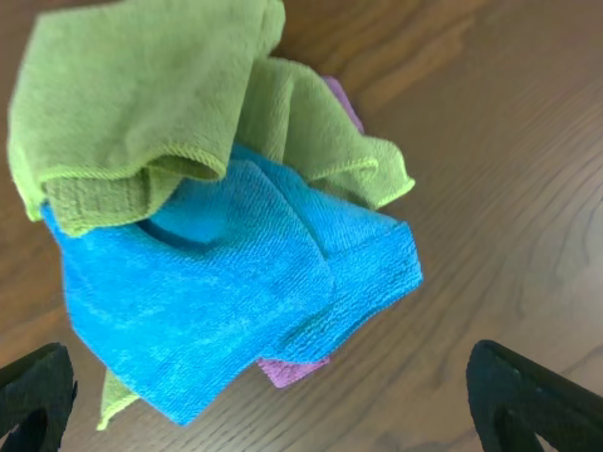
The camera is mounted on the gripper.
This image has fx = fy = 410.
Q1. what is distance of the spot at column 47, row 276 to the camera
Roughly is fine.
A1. Approximately 10 inches

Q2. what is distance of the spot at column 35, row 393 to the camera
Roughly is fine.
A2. Approximately 3 inches

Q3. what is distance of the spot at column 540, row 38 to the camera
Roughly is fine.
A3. Approximately 13 inches

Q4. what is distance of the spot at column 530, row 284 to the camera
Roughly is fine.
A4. Approximately 12 inches

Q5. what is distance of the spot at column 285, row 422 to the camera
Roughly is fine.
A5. Approximately 10 inches

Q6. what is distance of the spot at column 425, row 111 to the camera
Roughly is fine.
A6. Approximately 12 inches

